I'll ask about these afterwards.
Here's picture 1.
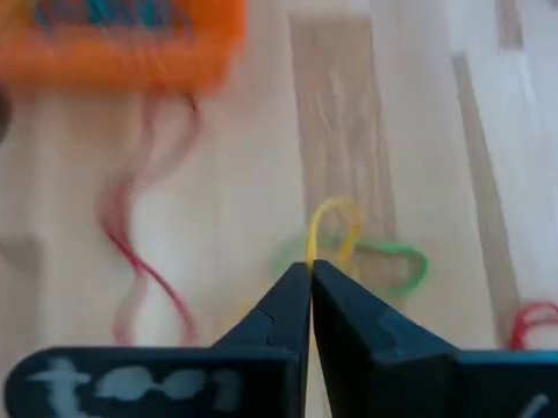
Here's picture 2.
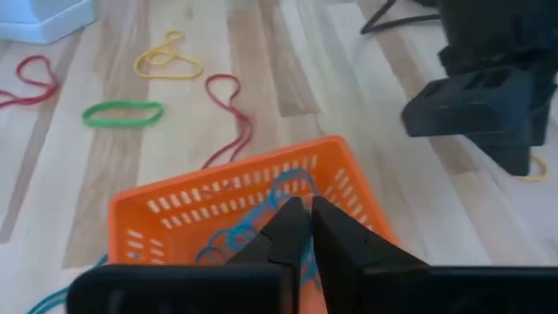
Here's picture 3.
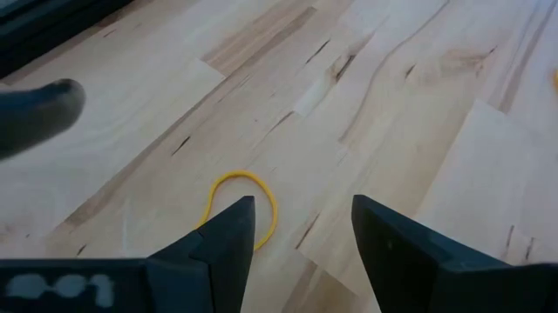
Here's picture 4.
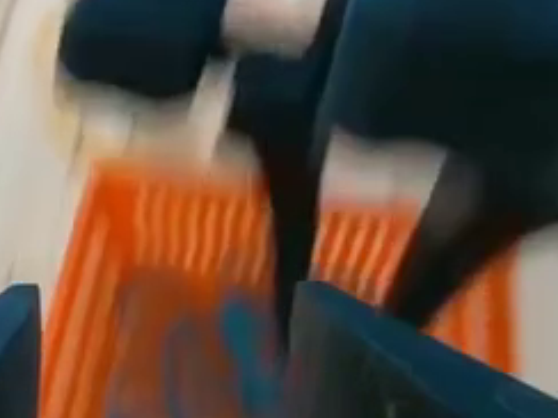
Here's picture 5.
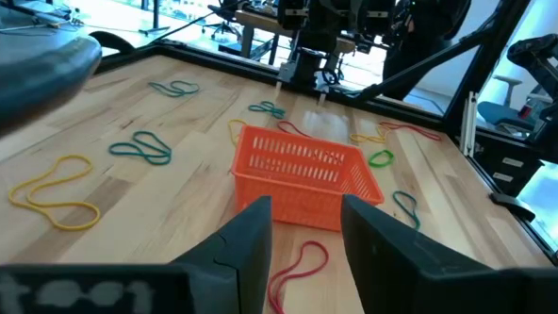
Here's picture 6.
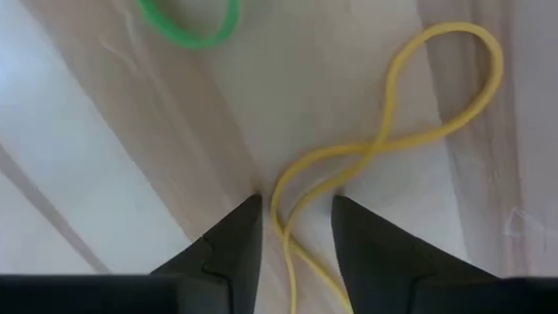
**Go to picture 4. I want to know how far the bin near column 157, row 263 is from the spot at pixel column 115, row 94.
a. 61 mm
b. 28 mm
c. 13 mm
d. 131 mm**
d

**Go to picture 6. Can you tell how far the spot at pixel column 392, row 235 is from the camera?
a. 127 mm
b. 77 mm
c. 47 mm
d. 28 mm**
b

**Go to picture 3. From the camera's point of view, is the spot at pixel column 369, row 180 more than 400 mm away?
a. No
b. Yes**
a

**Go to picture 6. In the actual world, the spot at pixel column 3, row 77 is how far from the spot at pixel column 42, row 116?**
14 mm

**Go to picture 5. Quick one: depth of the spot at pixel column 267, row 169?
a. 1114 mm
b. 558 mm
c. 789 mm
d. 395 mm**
d

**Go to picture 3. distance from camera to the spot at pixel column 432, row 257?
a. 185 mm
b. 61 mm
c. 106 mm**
b

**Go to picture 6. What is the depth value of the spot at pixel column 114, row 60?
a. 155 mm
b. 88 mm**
b

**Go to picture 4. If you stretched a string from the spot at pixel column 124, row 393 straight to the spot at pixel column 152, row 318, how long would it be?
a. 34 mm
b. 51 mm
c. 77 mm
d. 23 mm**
a

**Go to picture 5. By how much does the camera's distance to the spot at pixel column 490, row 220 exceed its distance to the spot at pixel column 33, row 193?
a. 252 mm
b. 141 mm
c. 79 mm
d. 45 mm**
b

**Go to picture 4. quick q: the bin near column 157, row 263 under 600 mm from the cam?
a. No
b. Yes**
b

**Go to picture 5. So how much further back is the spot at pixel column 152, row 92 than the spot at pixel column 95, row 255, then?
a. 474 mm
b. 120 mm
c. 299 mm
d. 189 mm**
c

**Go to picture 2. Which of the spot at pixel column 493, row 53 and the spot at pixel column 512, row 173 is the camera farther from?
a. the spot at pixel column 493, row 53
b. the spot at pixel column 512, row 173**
b

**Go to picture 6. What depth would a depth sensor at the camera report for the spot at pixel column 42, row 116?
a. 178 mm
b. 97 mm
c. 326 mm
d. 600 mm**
b

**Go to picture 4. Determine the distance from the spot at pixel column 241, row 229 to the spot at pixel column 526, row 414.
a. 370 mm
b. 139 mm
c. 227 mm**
c

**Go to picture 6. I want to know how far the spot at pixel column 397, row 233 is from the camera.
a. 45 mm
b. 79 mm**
b

